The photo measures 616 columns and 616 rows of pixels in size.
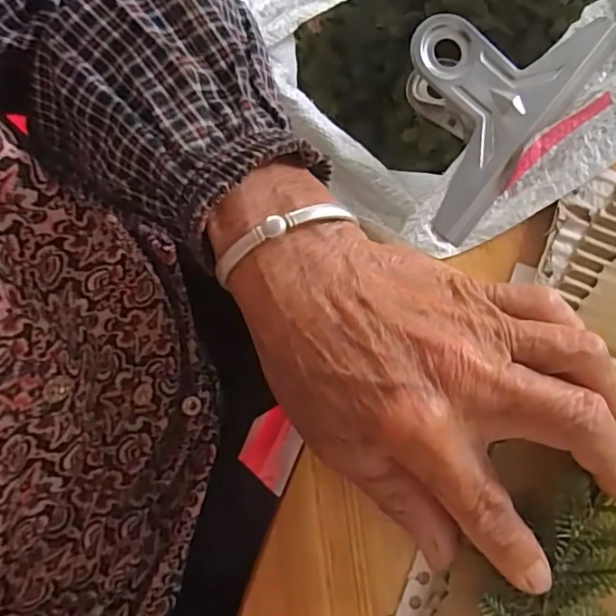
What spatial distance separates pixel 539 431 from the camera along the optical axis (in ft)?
0.58

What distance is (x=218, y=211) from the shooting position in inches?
8.28

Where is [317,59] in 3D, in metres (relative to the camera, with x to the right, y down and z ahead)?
(0.011, -0.222, 0.498)

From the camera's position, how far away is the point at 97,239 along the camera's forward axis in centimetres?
30.4

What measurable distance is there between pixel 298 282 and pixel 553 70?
0.494 ft

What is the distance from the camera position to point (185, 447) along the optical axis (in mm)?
406

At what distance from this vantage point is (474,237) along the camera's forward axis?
22.6 cm

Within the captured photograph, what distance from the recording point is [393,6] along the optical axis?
0.47m

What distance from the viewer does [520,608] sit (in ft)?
0.65

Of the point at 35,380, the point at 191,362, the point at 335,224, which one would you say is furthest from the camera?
the point at 191,362

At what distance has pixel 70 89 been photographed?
9.19 inches

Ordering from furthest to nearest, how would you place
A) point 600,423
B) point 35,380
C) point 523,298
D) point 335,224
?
point 35,380
point 335,224
point 523,298
point 600,423

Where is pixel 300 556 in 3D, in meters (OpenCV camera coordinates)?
(0.000, 0.090, 0.224)

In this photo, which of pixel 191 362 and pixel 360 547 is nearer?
pixel 360 547

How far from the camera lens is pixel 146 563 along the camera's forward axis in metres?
0.42

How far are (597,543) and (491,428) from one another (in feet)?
0.21

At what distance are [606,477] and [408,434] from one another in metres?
0.07

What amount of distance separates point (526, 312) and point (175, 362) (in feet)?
0.82

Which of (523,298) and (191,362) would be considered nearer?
(523,298)

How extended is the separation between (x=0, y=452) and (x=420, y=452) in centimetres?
19.9

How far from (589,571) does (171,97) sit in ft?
0.74

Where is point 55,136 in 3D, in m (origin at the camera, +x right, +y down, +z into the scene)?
(-0.103, -0.075, 0.265)
